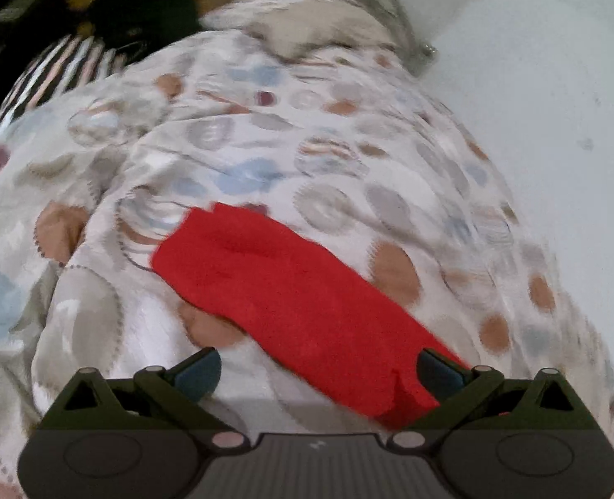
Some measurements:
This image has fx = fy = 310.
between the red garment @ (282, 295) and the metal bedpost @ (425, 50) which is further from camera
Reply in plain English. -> I think the metal bedpost.
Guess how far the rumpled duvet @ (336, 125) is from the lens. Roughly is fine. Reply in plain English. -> The camera is 378 millimetres from the rumpled duvet @ (336, 125).
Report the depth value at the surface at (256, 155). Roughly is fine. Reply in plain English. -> Roughly 308 millimetres from the viewpoint.
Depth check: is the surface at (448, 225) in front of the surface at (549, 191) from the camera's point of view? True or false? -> True.
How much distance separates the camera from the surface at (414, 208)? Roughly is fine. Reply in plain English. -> The camera is 302 millimetres from the surface at (414, 208).
